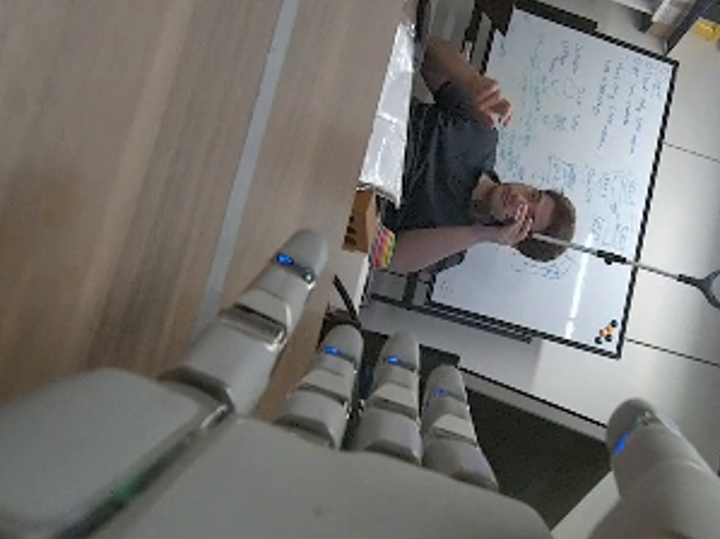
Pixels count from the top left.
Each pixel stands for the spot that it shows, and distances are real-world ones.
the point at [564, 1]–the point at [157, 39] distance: 2.523 metres.
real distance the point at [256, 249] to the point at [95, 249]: 0.120 metres.
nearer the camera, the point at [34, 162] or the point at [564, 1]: The point at [34, 162].
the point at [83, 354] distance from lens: 0.178 metres.
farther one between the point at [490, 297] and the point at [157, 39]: The point at [490, 297].
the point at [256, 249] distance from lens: 0.291 metres.
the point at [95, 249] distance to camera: 0.173 metres.
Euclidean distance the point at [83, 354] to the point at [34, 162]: 0.055 metres.
